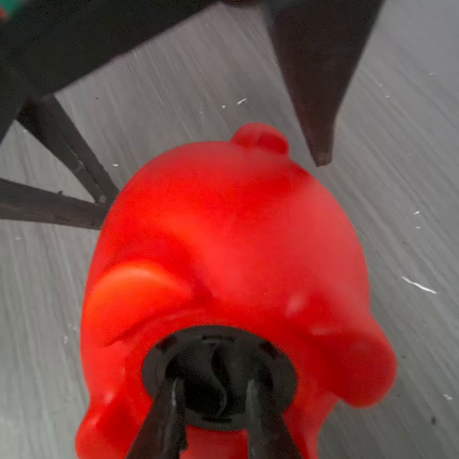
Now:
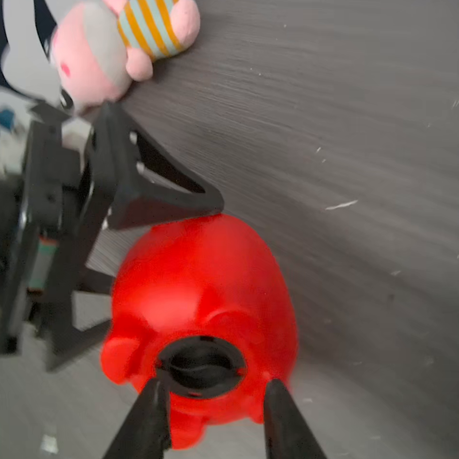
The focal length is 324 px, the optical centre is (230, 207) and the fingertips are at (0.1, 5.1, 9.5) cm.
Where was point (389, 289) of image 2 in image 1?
[434, 410]
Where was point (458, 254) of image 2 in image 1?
out of view
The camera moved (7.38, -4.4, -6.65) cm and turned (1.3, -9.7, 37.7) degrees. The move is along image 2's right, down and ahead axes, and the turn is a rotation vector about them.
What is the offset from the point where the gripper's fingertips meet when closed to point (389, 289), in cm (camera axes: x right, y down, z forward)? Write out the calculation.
Same point in image 1: (434, 410)
Lens distortion: small
Corrected for the turn = (434, 410) rotated by (-1.3, 9.7, -37.7) degrees = (626, 237)
Parallax in x = 626 - 389 = 237 px
Pixels from centre = 626 - 230 = 396 px
Depth = (focal length * move right - pixels from centre * move ahead) / parallax = (324 * 7.38 - 396 * (-6.65)) / 237 = (2391.12 - (-2633.4)) / 237 = 5024.52 / 237 = 21.2 cm
Right of the camera ≈ 10.4 cm
Down from the camera ≈ 5.0 cm
From the fingertips = (right, down, depth) - fingertips = (10.4, 5.0, 21.2) - (0.1, 5.1, 9.5) = (10.3, -0.1, 11.7) cm
Would the fingertips close on that exact spot? no
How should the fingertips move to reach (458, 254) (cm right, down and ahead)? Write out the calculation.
Same point in image 1: out of view, so can't triangulate
Estimated depth ≈ 21.2 cm
Right of the camera ≈ 15.0 cm
Down from the camera ≈ 2.9 cm
From the fingertips = (right, down, depth) - fingertips = (15.0, 2.9, 21.2) - (0.1, 5.1, 9.5) = (14.9, -2.2, 11.7) cm
Would the fingertips close on that exact spot? no
